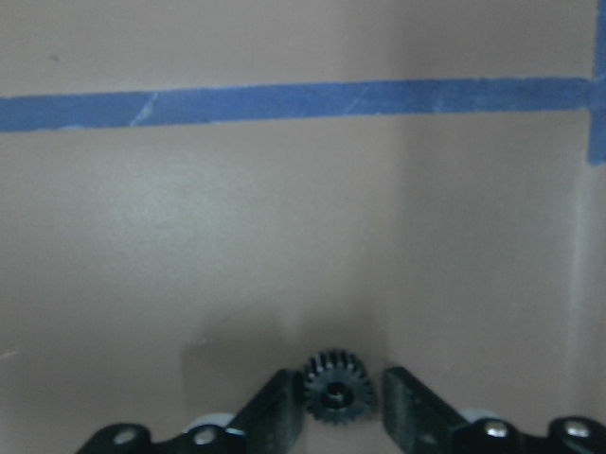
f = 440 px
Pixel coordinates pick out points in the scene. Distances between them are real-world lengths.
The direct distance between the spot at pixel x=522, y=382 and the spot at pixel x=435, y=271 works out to 52 mm.
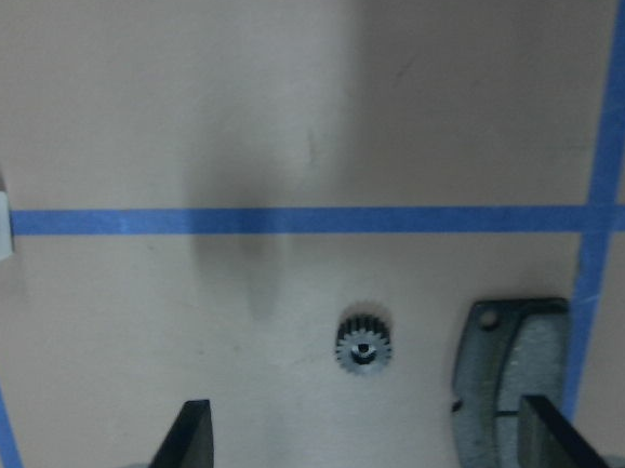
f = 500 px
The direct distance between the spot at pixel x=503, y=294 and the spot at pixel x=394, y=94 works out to 92 mm.
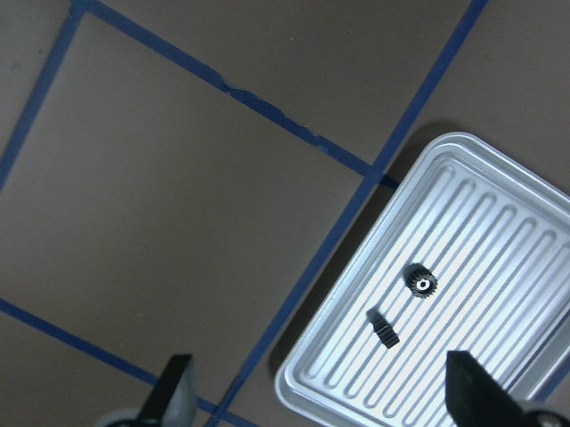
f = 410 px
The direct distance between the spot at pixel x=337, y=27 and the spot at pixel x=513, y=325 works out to 276 mm.
